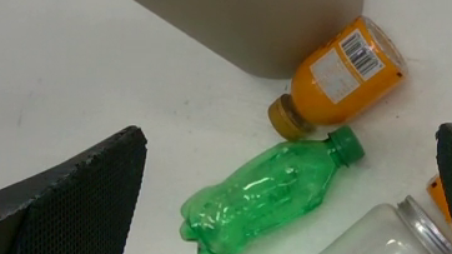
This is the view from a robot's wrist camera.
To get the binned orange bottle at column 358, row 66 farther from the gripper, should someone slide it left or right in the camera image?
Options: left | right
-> right
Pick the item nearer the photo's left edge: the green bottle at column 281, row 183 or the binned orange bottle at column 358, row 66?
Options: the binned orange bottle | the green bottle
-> the green bottle
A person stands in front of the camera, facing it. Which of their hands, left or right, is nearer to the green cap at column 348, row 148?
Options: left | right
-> left
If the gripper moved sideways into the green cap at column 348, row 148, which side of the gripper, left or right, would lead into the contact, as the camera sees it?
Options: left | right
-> right
